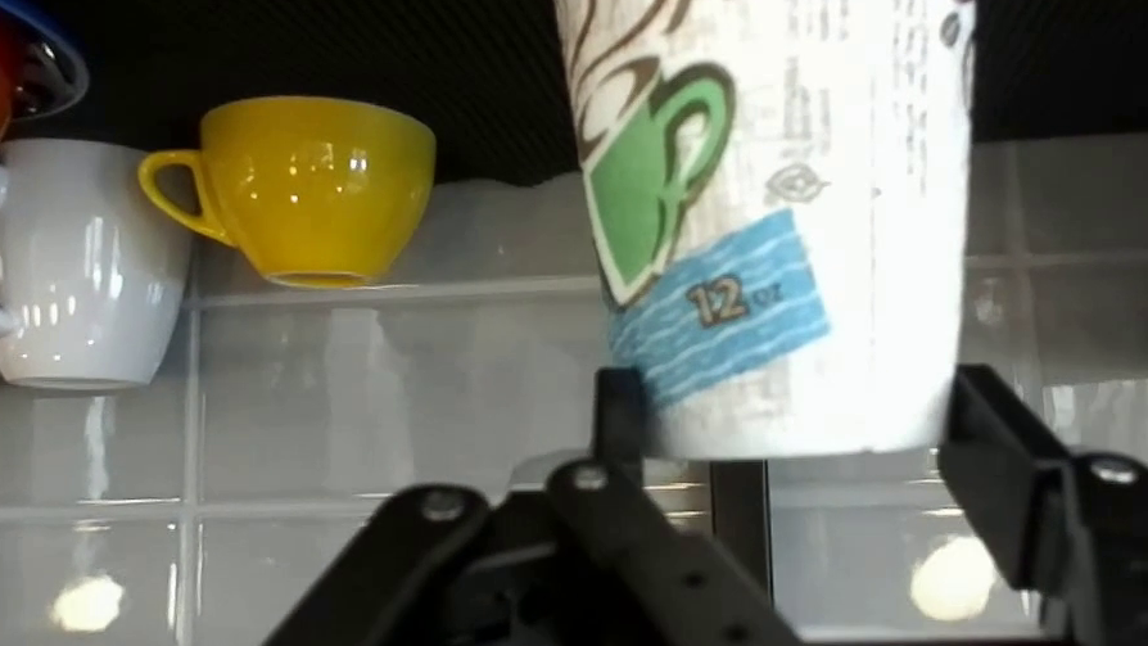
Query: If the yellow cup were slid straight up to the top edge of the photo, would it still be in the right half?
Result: no
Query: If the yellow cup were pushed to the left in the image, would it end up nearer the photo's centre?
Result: no
